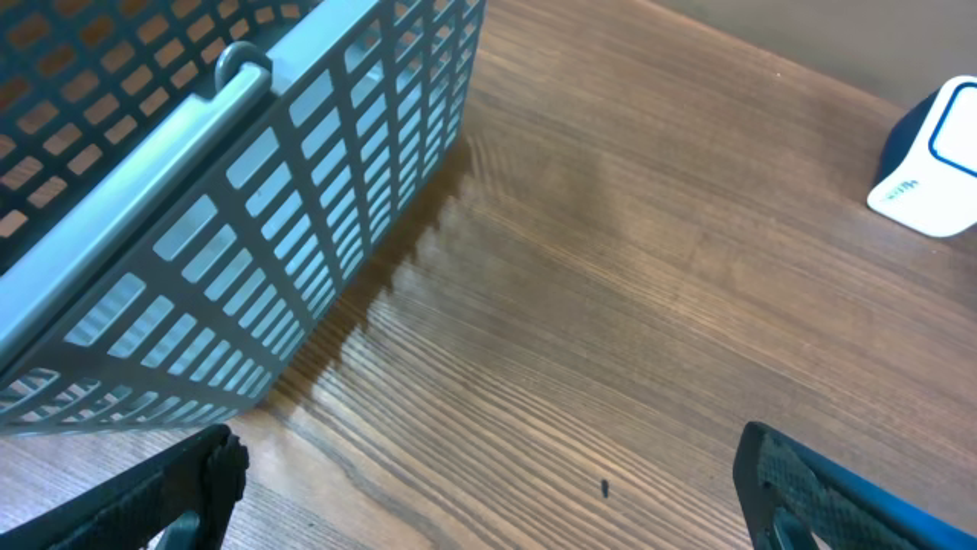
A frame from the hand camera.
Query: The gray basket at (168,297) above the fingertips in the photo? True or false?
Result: True
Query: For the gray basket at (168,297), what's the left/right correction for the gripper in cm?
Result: Left: 12.3 cm
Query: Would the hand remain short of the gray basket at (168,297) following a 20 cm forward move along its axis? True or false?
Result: False
